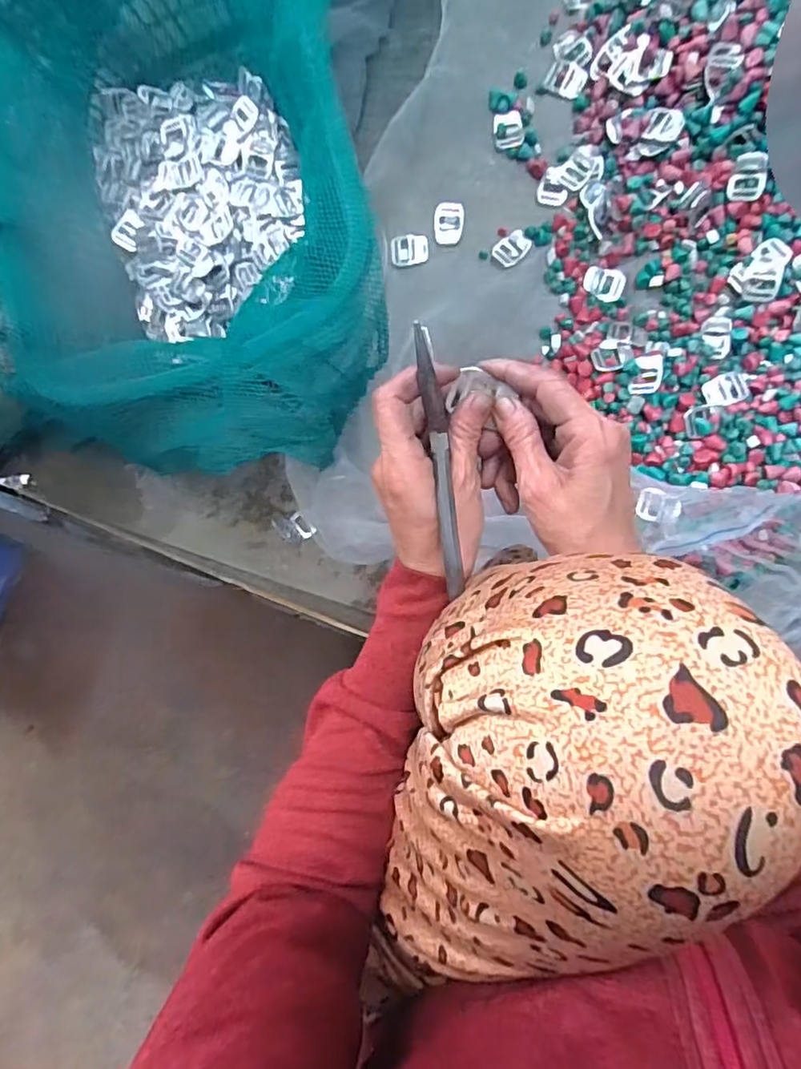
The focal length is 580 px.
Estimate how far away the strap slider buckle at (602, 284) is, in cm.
58.0
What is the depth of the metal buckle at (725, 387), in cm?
55.4
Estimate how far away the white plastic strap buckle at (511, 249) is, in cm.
59.3
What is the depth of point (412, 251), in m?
0.611
